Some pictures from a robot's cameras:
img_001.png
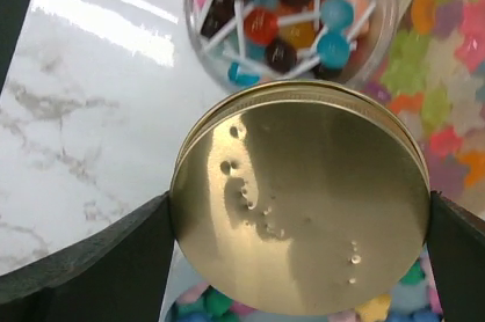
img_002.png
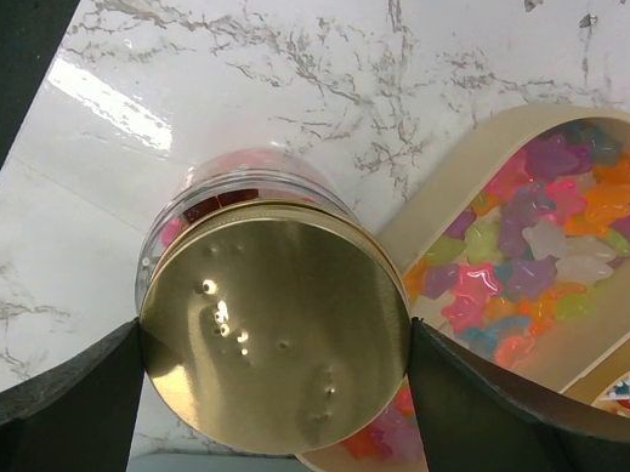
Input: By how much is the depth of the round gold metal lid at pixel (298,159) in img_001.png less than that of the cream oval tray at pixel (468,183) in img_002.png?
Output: 4.1 cm
